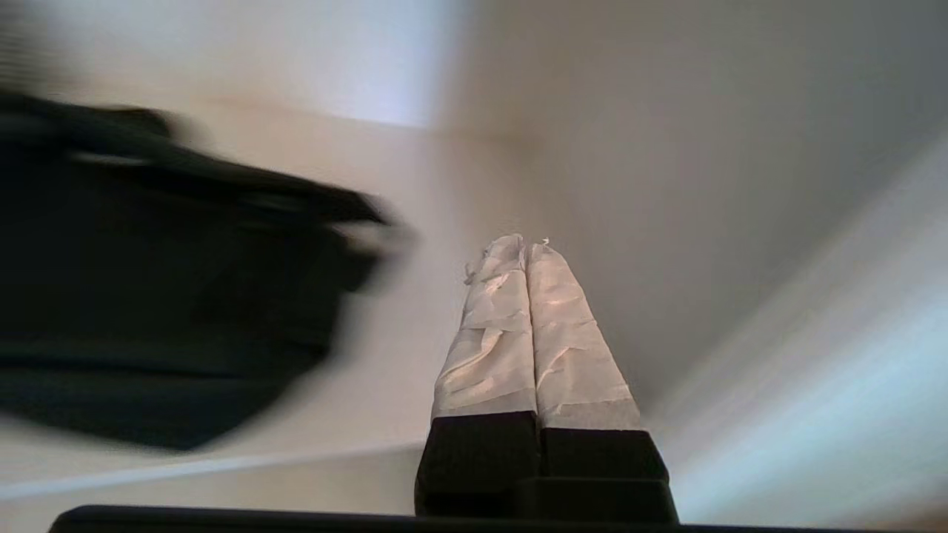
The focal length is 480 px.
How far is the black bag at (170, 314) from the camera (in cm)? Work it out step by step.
True span ≈ 22.1 cm
Endpoints: (152, 444), (194, 152)
Span in pixels = sqrt((194 - 152)^2 + (444 - 152)^2) = 295 px
Depth = focal length * true span / span in pixels = 480 * 22.1 / 295 = 36.0 cm
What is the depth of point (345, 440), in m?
0.373
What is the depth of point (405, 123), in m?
0.722
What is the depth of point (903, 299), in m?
0.291
